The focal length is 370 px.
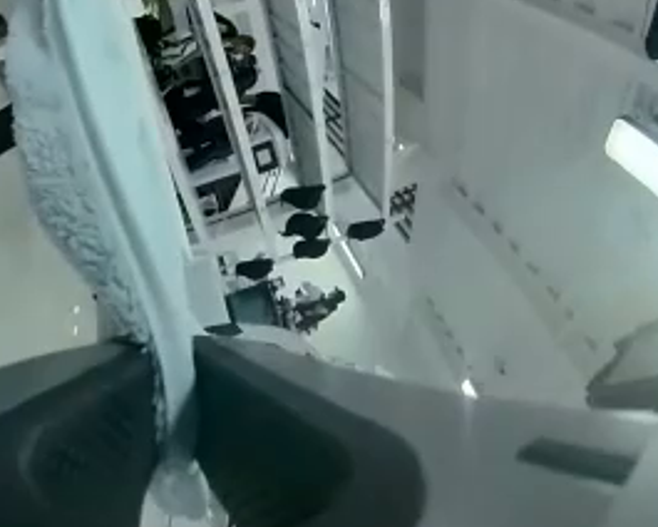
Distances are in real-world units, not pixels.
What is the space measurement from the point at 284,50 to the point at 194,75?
1.333m

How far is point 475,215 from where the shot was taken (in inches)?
138.91

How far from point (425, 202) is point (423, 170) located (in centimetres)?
49.0

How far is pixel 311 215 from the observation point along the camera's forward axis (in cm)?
241.1

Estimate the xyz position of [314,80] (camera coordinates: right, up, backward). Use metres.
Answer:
(-0.029, 0.882, -1.743)

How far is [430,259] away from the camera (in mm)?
4587

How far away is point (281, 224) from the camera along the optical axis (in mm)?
2483

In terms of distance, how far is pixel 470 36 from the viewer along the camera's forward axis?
251.2 centimetres

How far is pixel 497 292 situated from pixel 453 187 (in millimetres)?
1024

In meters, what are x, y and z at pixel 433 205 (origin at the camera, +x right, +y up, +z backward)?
(1.027, 0.535, -3.855)

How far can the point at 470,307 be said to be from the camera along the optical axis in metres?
4.249

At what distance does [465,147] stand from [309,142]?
170.7 cm

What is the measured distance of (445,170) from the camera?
11.633 ft

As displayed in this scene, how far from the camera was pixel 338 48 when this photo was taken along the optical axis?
226.6 cm

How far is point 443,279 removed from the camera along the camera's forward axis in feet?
14.995

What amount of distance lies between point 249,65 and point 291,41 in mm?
1392

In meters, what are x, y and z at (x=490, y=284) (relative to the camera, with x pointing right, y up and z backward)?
(1.493, -0.229, -3.736)
